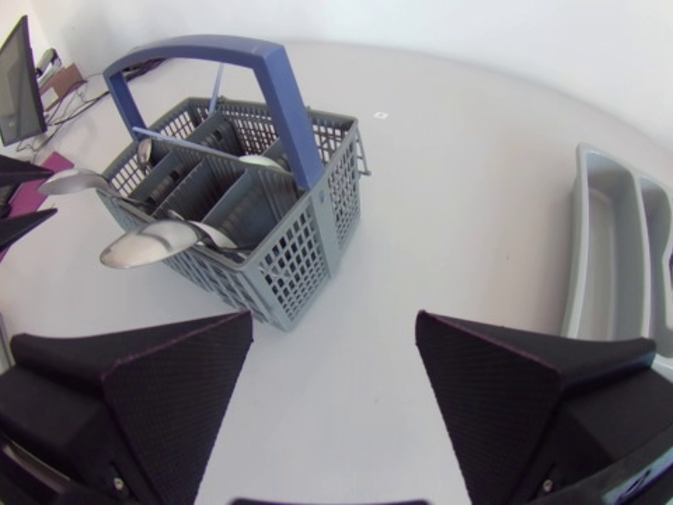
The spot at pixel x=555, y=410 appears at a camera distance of 4 cm.
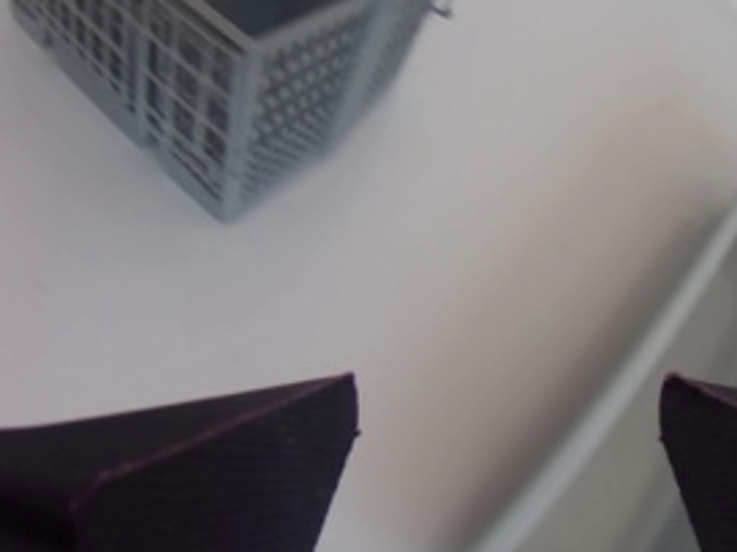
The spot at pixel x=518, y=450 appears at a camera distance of 27 cm.
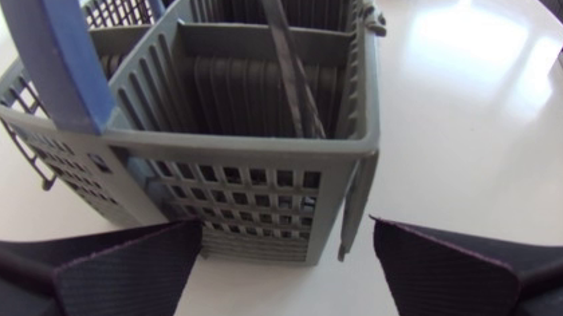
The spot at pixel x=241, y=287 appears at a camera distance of 16 cm.
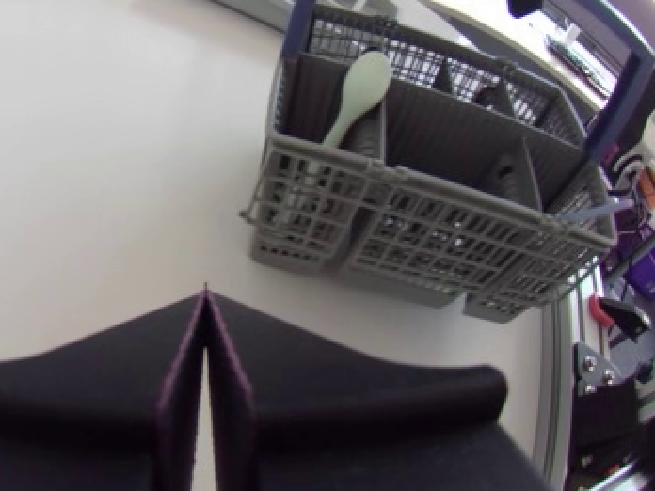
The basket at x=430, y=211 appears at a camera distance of 24 cm.
